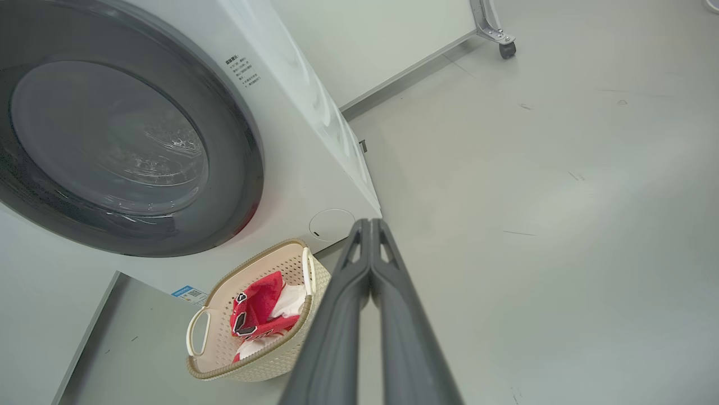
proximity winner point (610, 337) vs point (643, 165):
Point (610, 337).
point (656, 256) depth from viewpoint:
37 cm.
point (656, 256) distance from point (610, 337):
14 cm.
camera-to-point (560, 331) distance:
37 cm.
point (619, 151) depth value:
49 cm.
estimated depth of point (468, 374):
40 cm.
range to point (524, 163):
58 cm.
